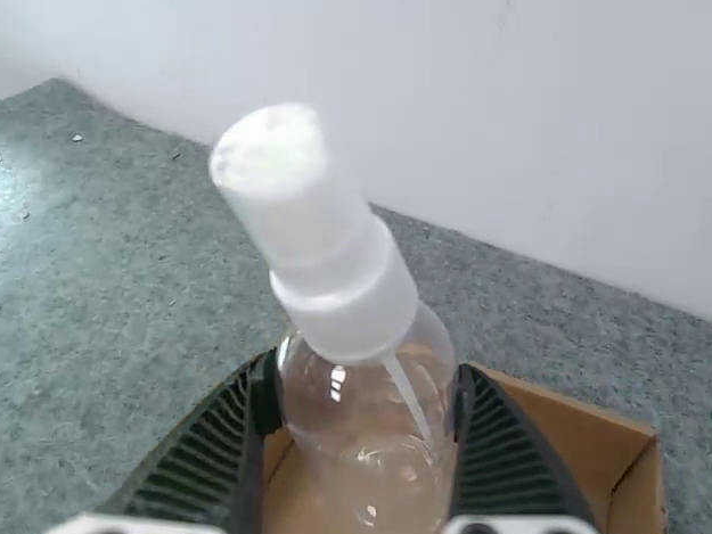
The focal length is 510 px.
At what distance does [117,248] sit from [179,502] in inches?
13.07

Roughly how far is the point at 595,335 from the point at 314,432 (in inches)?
10.33

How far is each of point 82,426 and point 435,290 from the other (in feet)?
0.747

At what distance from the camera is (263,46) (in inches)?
14.86

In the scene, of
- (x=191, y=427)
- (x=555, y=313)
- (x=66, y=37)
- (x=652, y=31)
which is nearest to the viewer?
(x=191, y=427)

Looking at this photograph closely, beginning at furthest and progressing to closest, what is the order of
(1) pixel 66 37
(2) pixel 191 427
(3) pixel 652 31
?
1. (1) pixel 66 37
2. (3) pixel 652 31
3. (2) pixel 191 427

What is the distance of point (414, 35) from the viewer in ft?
1.008

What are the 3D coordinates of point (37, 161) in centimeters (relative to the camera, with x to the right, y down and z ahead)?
(-28.6, -9.5, 47.0)

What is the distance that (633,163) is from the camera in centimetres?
29.2

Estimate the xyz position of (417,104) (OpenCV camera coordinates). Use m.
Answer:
(0.041, -0.108, 0.341)

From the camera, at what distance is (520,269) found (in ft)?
1.195

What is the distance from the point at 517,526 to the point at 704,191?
0.920 feet

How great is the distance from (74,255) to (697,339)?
0.421 meters

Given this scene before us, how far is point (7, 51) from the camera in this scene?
0.576m

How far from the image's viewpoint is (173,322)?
32.9cm

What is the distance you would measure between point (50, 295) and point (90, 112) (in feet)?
0.796

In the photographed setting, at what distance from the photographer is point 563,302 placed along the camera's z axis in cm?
34.2

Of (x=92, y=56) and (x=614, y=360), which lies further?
(x=92, y=56)

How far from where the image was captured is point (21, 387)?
0.305m

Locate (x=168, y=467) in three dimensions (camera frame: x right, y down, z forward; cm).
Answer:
(-3.2, 3.4, 8.8)

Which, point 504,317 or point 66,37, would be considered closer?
point 504,317

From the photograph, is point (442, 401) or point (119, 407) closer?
point (442, 401)

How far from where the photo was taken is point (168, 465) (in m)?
0.088
